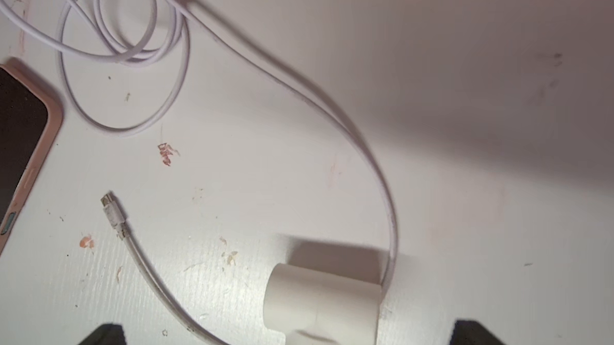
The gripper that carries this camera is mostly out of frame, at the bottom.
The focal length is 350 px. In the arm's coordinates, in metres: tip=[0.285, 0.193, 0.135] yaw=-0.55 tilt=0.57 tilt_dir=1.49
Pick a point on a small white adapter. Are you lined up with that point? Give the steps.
Small white adapter: at (322, 308)
Going straight down, the gripper lands at: (340, 241)
Error right in the picture ≈ -0.006 m
Error up in the picture ≈ -0.026 m
Picture right, in the arm's axes = (cos(yaw), sin(yaw)) = (cos(-0.55), sin(-0.55)) = (0.853, -0.523)
Picture up, in the arm's axes = (-sin(yaw), cos(yaw)) = (0.523, 0.853)
Move = error right * picture right + error up * picture up = -0.006 * (0.853, -0.523) + (-0.026) * (0.523, 0.853) = (-0.019, -0.019) m
Goal = tip + move = (0.285, 0.193) + (-0.019, -0.019) = (0.266, 0.174) m
Length of the move = sqrt((-0.019)^2 + (-0.019)^2) = 0.027 m
Lined up (within 0.02 m)? 0.027 >= 0.02, so no
